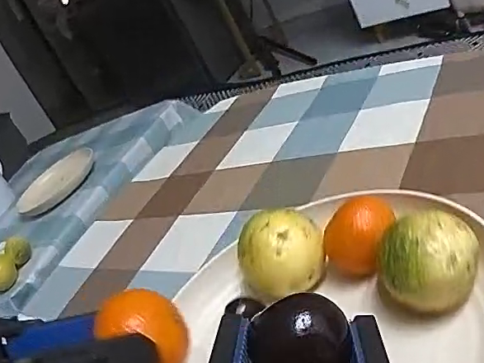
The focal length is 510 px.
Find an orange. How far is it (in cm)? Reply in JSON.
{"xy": [352, 236], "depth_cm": 25.5}
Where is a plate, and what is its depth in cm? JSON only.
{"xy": [72, 169], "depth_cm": 94.0}
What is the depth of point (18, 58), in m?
2.584
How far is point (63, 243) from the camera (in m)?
0.752
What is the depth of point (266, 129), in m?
0.496
